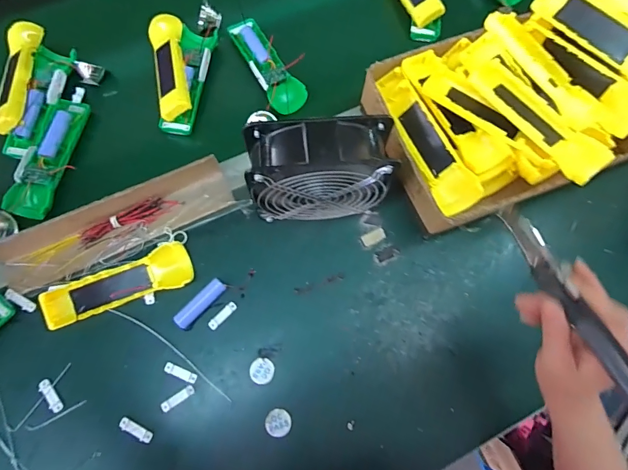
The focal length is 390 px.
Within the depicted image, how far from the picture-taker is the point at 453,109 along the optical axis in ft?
1.44

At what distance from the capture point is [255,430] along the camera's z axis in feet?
1.45

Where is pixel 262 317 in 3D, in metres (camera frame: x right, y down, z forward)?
(-0.061, 0.100, 0.474)

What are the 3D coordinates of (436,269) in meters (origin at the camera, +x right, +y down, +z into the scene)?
(0.154, 0.044, 0.492)

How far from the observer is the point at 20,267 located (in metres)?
0.48

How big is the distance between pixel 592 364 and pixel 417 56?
1.226 feet

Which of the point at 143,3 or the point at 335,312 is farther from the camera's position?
the point at 143,3

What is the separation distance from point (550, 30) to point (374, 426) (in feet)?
1.64

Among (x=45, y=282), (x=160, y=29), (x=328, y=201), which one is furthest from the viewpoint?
(x=160, y=29)

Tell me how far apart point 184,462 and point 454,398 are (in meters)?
0.31

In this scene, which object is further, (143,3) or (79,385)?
(143,3)

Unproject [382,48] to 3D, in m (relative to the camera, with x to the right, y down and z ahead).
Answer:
(0.113, -0.306, 0.635)

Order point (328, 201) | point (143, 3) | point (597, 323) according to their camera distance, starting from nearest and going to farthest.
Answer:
point (597, 323), point (328, 201), point (143, 3)

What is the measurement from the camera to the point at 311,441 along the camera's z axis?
43.7 centimetres

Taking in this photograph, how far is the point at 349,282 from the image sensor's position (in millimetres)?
485

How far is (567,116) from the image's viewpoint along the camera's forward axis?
401 mm

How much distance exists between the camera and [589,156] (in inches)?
15.67

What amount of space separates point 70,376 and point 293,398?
0.26 m

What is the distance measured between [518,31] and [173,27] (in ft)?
1.46

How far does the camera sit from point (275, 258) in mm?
486

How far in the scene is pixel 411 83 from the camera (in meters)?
0.46

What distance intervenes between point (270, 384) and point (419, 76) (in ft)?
1.32

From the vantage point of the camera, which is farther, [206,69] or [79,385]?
[206,69]
